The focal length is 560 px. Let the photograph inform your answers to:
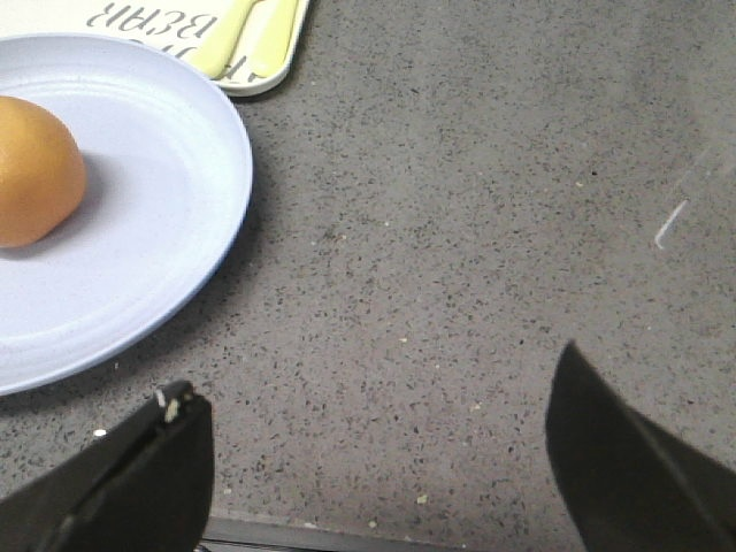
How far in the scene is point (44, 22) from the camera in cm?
38.8

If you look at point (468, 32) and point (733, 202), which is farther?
point (468, 32)

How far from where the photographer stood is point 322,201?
320mm

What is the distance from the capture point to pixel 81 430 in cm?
24.3

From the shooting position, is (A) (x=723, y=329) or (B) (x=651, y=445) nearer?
(B) (x=651, y=445)

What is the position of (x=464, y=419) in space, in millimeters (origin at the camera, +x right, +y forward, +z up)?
(45, 256, -70)

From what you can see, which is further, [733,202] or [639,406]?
[733,202]

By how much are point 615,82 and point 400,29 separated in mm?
155

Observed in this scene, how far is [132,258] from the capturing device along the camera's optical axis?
28.9 centimetres

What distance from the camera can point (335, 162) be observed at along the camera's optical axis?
33.7 centimetres

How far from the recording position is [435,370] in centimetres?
26.7

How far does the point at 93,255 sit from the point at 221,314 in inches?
2.94

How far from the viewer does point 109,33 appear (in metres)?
0.385

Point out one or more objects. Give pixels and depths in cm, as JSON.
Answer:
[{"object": "plate", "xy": [139, 230], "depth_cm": 30.0}, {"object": "orange", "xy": [35, 173], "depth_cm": 25.4}]

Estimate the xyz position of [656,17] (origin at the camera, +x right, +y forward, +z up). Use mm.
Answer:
(225, 441, 189)

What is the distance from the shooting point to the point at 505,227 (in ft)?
1.042

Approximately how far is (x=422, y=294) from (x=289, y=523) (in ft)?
0.404

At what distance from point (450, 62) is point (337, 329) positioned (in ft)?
0.724
